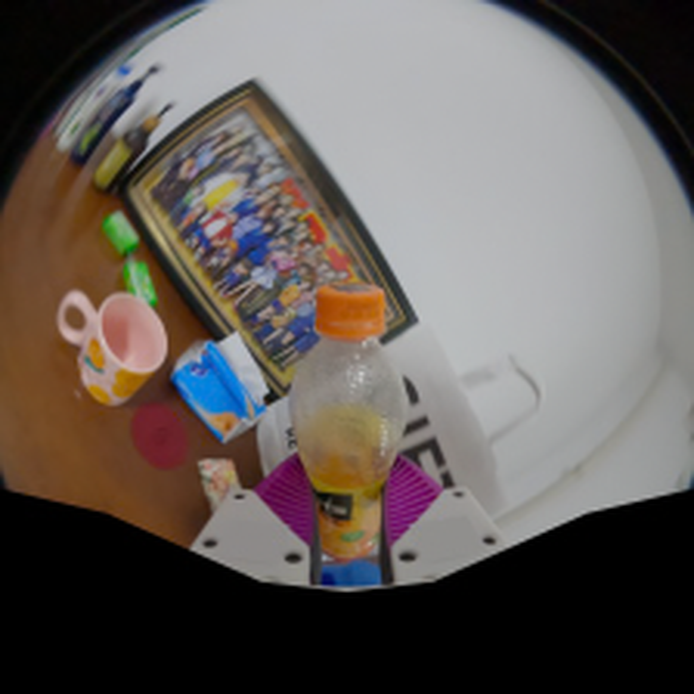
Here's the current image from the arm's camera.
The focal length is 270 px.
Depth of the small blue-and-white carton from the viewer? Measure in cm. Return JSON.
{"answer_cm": 36.9}
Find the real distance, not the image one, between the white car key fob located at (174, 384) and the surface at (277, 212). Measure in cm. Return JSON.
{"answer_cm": null}
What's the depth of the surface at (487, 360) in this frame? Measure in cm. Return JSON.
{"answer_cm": 66.7}
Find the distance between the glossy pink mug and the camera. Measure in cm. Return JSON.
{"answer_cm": 24.5}
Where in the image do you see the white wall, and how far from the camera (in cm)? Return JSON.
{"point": [497, 187], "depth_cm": 46.3}
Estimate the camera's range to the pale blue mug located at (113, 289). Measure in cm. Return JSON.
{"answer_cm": null}
